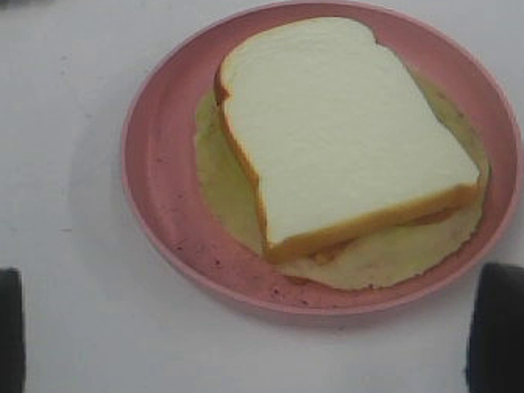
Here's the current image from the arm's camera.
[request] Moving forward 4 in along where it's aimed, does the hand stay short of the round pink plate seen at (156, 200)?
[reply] Yes.
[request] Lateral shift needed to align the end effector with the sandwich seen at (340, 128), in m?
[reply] 0.052 m right.
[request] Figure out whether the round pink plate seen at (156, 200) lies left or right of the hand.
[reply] Left.
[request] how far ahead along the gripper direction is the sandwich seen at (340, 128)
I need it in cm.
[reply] Approx. 25.5 cm.
